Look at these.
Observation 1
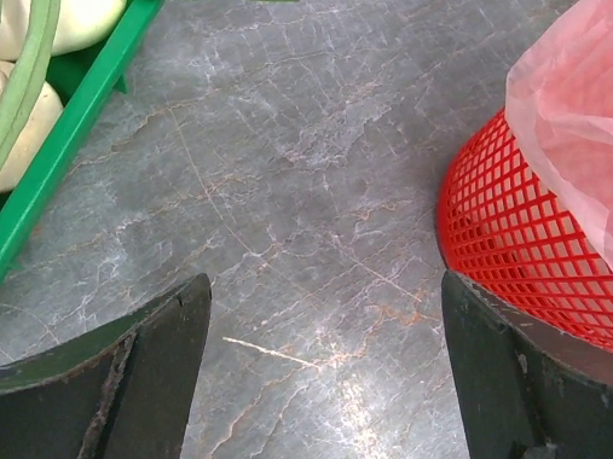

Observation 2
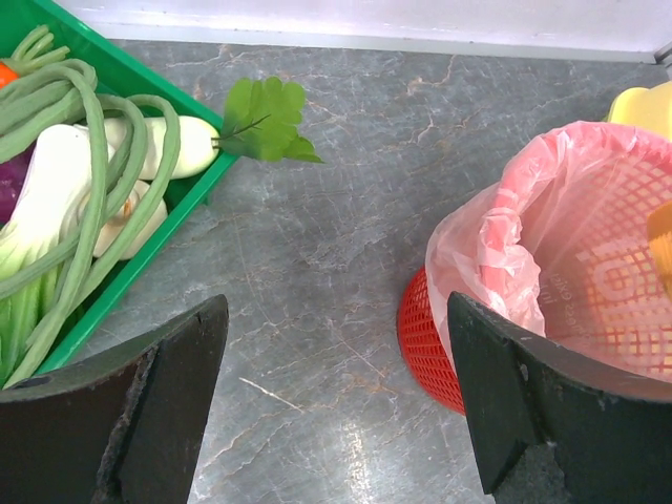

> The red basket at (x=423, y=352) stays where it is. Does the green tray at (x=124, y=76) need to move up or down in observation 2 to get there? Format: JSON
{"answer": "down"}
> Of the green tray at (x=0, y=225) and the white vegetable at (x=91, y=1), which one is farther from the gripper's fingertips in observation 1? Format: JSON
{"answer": "white vegetable"}
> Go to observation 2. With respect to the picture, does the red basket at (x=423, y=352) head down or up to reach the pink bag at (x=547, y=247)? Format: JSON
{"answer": "up"}
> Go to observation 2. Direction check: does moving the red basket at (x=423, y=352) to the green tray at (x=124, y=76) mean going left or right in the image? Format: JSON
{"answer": "left"}
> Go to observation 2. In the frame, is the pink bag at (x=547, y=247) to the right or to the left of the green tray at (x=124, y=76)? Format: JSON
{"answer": "right"}
